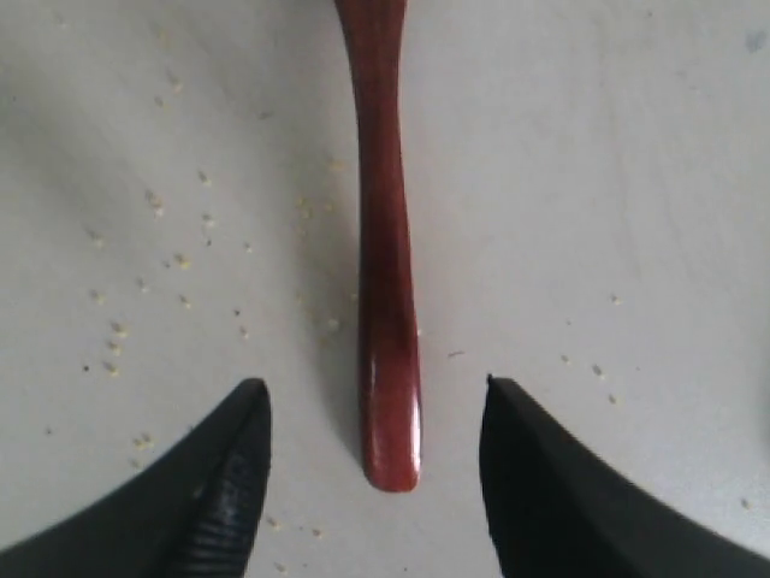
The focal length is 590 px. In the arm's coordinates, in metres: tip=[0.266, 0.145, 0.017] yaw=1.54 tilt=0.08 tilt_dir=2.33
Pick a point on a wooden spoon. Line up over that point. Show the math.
Wooden spoon: at (373, 23)
Going straight down, the gripper lands at: (374, 381)
Offset right in the picture ≈ -0.002 m
Offset up in the picture ≈ 0.076 m
Picture right, in the arm's axes = (cos(yaw), sin(yaw)) = (cos(1.54), sin(1.54)) = (0.031, 1.000)
Picture up, in the arm's axes = (-sin(yaw), cos(yaw)) = (-1.000, 0.031)
Move = offset right × picture right + offset up × picture up = -0.002 × (0.031, 1.000) + 0.076 × (-1.000, 0.031) = (-0.076, 0.000) m
Goal = tip + move = (0.266, 0.145) + (-0.076, 0.000) = (0.190, 0.145) m
Length of the move = √((-0.076)² + 0.000²) = 0.076 m
Lined up already (within 0.02 m)? 0.076 ≥ 0.02, so no
